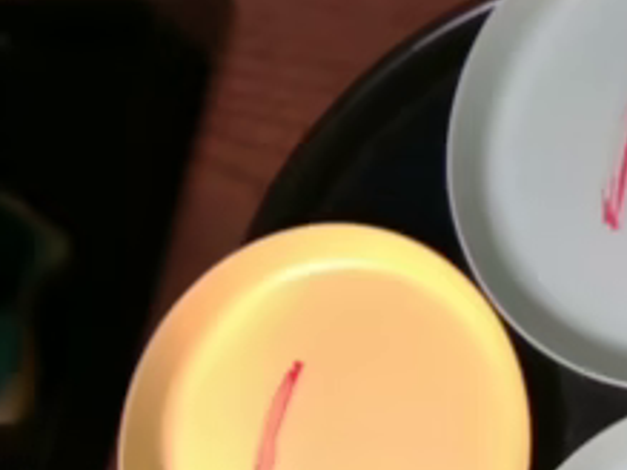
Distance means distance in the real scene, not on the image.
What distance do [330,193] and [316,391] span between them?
91 mm

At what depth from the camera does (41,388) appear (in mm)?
512

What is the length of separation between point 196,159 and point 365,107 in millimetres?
118

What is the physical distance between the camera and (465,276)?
38.9 cm

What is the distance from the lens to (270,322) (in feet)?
1.400

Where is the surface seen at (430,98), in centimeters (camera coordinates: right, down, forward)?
(5.3, -6.0, 41.7)

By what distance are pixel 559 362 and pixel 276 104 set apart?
0.676ft

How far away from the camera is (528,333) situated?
0.351m

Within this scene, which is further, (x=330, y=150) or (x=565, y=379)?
(x=330, y=150)

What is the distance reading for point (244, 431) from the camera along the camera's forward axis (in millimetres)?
421

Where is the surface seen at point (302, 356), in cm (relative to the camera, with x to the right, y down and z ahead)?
(-0.4, 5.4, 41.7)

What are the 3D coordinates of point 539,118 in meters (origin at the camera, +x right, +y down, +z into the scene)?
(0.092, -0.047, 0.374)

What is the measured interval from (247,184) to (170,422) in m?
0.126

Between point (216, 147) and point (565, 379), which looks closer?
point (565, 379)

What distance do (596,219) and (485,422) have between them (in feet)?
0.302

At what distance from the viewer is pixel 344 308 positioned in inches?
16.13

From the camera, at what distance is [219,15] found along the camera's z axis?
525 mm

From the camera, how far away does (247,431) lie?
0.420 metres

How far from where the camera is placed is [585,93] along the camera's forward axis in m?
0.364

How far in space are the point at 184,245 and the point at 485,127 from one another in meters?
0.184
